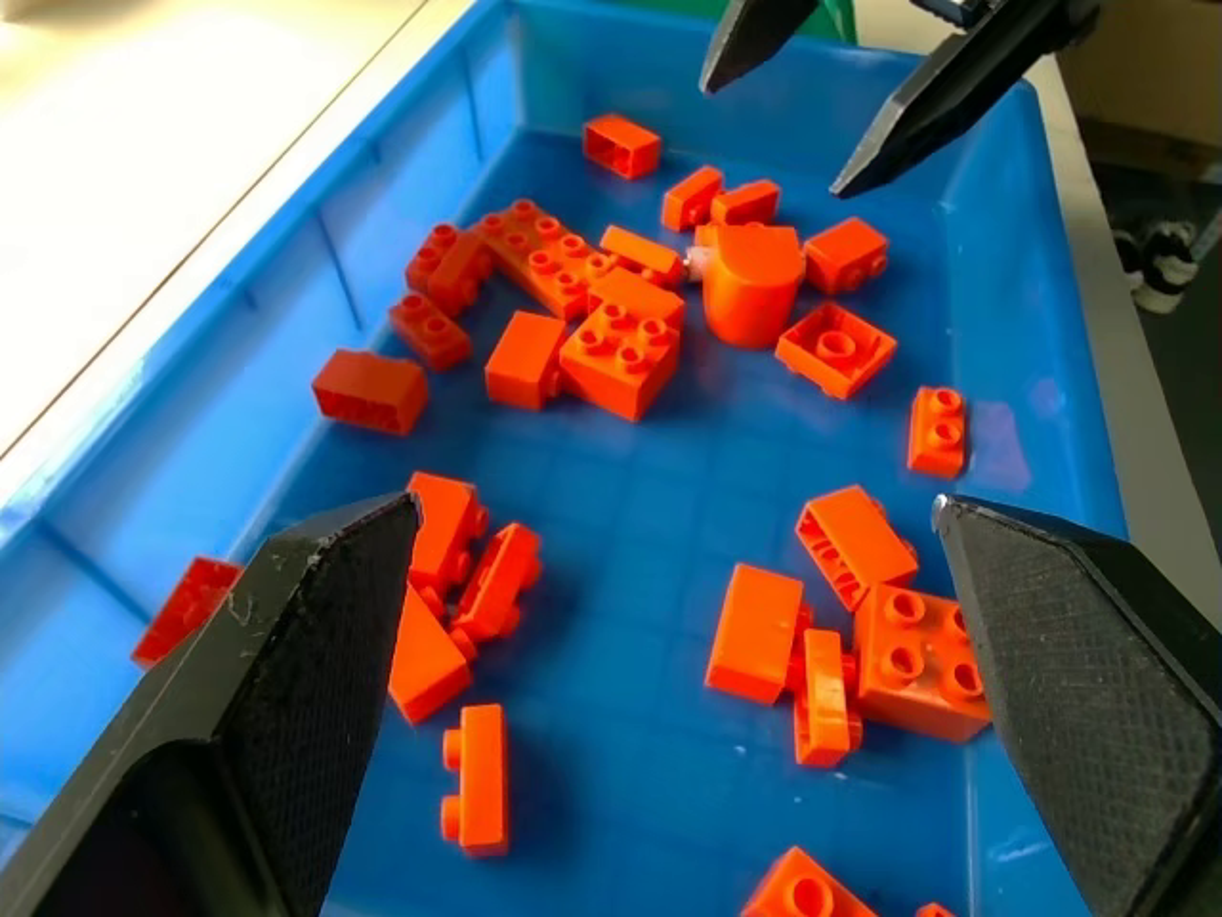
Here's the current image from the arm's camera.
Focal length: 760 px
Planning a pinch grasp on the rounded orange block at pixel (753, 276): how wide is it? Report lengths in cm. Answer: 3 centimetres
